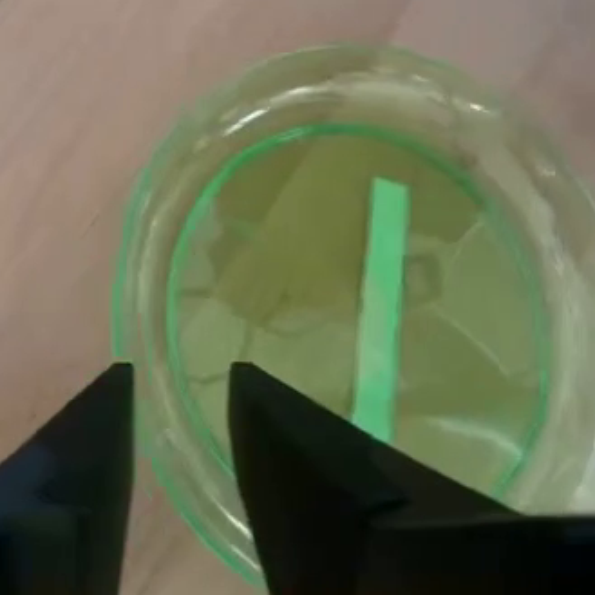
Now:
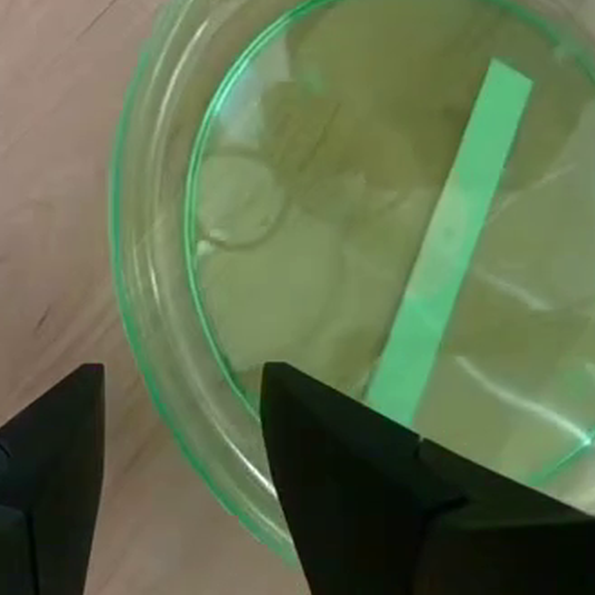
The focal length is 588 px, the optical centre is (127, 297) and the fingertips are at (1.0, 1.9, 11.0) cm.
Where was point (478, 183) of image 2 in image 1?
[387, 282]
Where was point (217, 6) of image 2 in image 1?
[173, 183]
